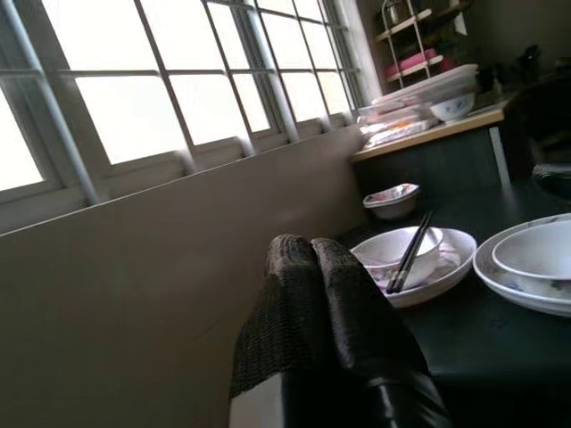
Operator: Seen from the camera, which is farther off, the spot at pixel (449, 344) or the spot at pixel (131, 166)?
Robot: The spot at pixel (131, 166), it's more distant.
Operator: Compare the spot at pixel (505, 177) with the spot at pixel (134, 188): which one is closer to the camera?
Robot: Looks like the spot at pixel (134, 188).
Operator: What distance separates the spot at pixel (341, 357) from the camera?
Robot: Somewhere near 6.3 centimeters.
Operator: which is nearer, the spot at pixel (100, 217) or the spot at pixel (154, 176)
Robot: The spot at pixel (100, 217) is nearer.
